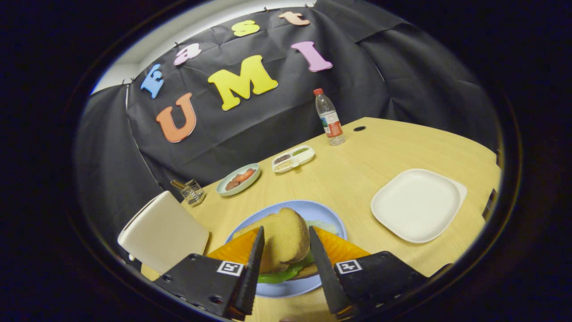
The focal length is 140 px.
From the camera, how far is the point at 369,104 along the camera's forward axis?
76.4 centimetres

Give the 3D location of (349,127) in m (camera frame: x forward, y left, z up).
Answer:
(0.666, -0.300, 0.207)

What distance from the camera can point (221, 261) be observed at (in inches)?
2.46

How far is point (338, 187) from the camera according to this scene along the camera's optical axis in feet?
0.946

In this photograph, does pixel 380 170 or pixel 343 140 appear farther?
pixel 343 140

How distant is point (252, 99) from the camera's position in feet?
2.348

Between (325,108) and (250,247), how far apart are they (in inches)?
19.03

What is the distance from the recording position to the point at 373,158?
32.2cm

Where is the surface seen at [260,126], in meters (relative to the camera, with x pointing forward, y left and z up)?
(0.765, 0.164, 0.233)

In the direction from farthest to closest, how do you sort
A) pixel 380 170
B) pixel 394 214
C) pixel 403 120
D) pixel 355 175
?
pixel 403 120 → pixel 355 175 → pixel 380 170 → pixel 394 214

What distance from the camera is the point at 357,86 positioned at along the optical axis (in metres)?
0.718

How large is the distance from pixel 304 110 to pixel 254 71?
41.4 centimetres

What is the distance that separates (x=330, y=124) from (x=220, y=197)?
51.6 cm

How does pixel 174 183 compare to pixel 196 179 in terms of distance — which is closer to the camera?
pixel 174 183

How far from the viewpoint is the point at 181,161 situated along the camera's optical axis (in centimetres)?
72.2

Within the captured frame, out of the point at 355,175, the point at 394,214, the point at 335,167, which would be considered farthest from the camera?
the point at 335,167

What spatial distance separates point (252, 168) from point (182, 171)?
1.790 ft

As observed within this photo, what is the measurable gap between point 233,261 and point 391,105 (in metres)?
1.137

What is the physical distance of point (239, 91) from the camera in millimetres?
689

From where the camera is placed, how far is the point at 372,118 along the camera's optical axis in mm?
655

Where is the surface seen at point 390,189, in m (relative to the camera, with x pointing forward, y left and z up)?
(0.198, -0.172, -0.052)

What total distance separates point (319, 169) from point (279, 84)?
0.632 metres

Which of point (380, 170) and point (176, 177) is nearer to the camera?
point (380, 170)
